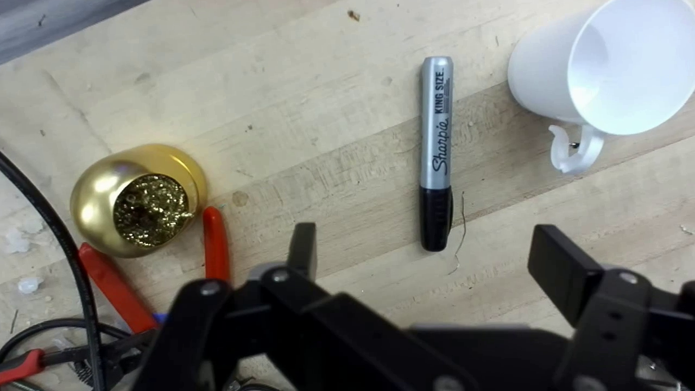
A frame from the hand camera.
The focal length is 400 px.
<question>Any idea how wide the marker at (437, 153) is? Round it.</question>
<answer>Probably around 0.02 metres.</answer>
<question>How much length does the marker at (437, 153) have? Round it.</question>
<answer>Looks like 0.14 metres.</answer>
<question>Estimate the distance that separates the pliers at (216, 244) and the marker at (437, 153). Round it.</question>
<answer>About 0.17 metres, straight-line.</answer>
<question>Tell me the distance between the bench at (326, 136) and the mug at (551, 70). Round it.</question>
<answer>Best guess: 0.15 metres.</answer>
